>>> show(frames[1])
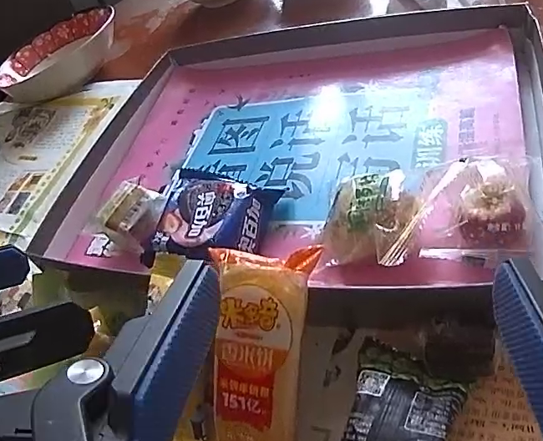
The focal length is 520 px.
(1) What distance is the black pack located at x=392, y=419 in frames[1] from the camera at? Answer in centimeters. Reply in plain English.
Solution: Somewhere near 17.6 cm.
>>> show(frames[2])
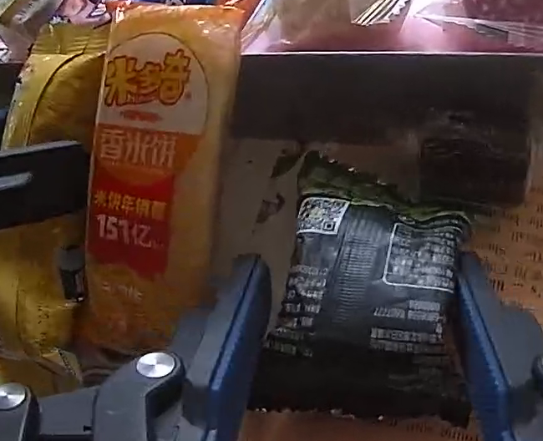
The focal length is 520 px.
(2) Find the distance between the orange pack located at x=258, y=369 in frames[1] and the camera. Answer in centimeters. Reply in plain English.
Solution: It's about 19.5 cm away.
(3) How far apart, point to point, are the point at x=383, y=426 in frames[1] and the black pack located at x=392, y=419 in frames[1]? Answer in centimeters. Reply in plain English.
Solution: I get 0.4 cm.
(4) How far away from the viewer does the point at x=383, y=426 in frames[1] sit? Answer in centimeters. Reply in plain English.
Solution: Around 17.5 cm.
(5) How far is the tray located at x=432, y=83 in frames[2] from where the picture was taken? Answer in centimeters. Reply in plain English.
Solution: It's 12.5 cm away.
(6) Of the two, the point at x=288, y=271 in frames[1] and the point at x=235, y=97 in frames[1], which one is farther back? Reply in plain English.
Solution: Farther: the point at x=235, y=97 in frames[1]
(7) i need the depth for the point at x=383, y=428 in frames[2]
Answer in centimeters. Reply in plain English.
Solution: Roughly 11.6 cm.
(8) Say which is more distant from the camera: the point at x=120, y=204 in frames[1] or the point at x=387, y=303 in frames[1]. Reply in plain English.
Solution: the point at x=120, y=204 in frames[1]
